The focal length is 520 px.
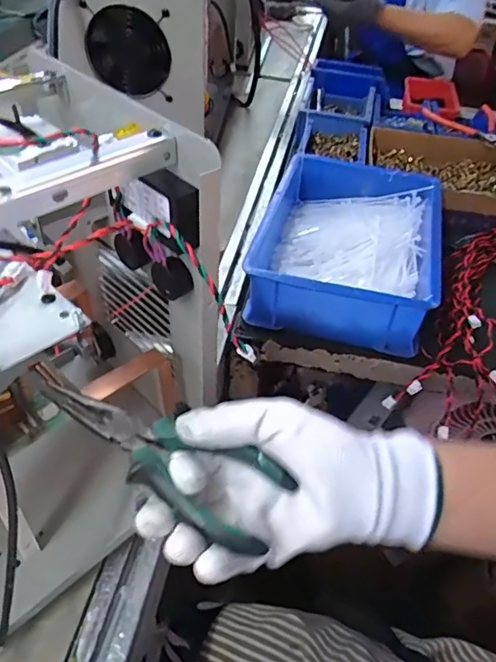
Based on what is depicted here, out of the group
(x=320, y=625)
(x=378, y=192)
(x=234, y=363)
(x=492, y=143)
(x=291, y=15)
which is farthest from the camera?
(x=291, y=15)

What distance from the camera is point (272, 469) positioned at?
0.30 m

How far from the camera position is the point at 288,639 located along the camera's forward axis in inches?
20.83

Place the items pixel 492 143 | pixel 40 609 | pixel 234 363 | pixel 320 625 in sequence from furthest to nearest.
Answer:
pixel 492 143, pixel 234 363, pixel 320 625, pixel 40 609

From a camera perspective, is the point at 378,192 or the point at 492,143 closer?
the point at 378,192

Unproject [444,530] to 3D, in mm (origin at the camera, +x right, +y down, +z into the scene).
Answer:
(118, 119, 311)

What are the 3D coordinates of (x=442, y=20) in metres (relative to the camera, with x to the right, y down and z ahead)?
(0.408, -0.650, 1.086)

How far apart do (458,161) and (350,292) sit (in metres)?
0.49

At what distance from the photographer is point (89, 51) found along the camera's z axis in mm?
705

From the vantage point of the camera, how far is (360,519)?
0.30m

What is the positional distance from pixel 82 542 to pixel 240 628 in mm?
226

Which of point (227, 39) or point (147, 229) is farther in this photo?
point (227, 39)

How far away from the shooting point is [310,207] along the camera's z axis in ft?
2.50

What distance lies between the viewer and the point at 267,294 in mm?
568

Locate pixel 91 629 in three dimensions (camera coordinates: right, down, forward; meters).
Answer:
(-0.117, 0.222, 0.387)

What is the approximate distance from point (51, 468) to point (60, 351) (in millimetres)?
156

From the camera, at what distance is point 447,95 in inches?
41.42

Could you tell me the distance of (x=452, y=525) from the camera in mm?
310

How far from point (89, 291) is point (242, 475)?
267 millimetres

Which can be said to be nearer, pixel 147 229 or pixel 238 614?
pixel 147 229

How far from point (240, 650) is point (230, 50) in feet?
3.52

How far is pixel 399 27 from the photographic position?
1140 mm

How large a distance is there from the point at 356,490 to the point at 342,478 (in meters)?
0.01
